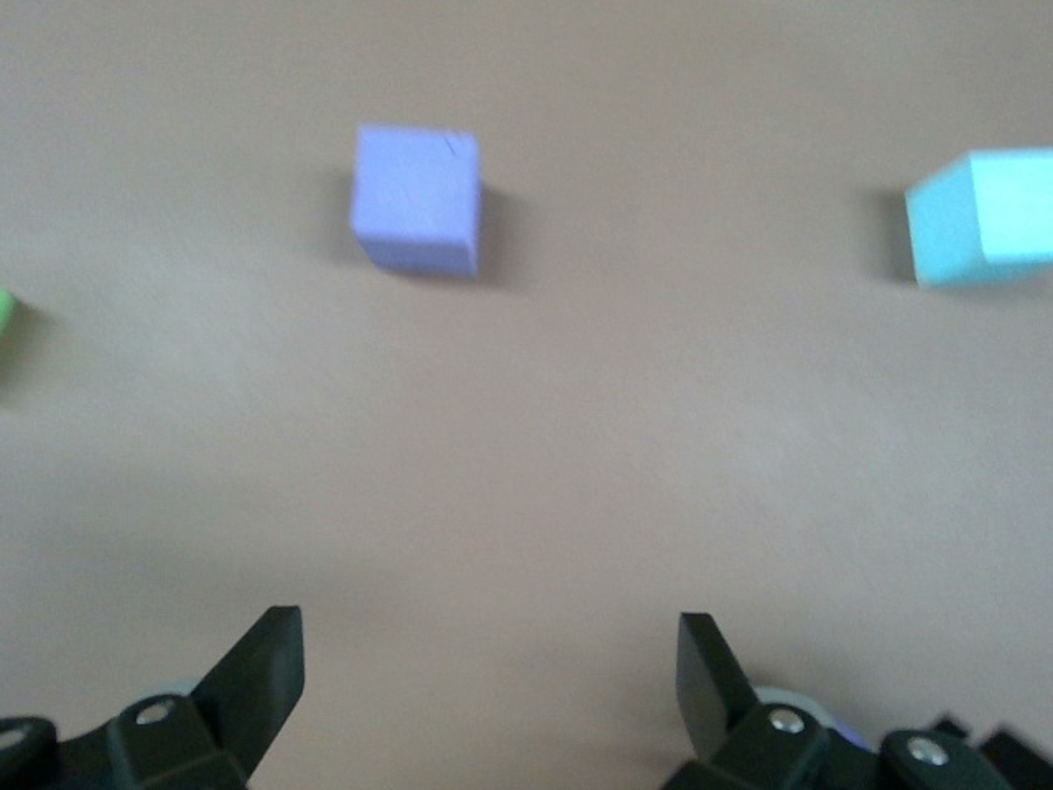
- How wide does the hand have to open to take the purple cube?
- 6.6 centimeters
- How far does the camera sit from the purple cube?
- 33.6 centimeters
